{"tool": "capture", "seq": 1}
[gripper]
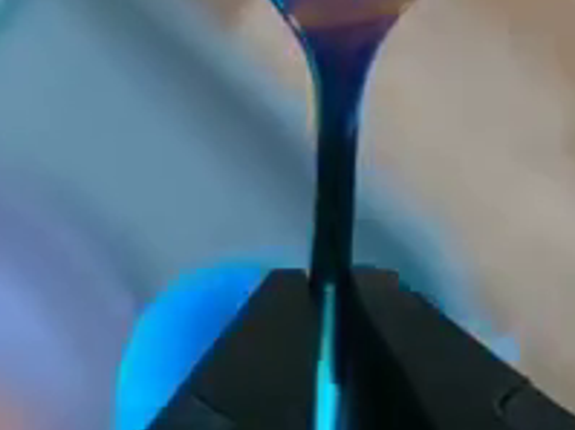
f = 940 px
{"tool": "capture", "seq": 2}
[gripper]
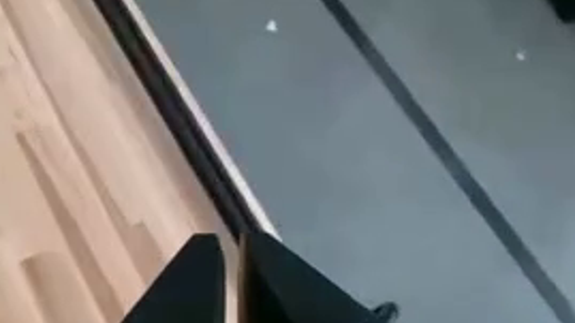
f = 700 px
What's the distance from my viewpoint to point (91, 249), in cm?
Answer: 55.6 cm
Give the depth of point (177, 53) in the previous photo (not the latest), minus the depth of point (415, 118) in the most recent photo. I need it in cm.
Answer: -173.6 cm
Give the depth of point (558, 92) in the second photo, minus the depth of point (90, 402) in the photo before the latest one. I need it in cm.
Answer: 211.7 cm
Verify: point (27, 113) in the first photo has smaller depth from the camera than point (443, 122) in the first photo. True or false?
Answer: false
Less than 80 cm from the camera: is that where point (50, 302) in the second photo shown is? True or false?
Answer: true
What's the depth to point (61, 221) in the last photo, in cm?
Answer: 55.6 cm
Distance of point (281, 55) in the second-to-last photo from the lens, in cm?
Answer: 40.2 cm
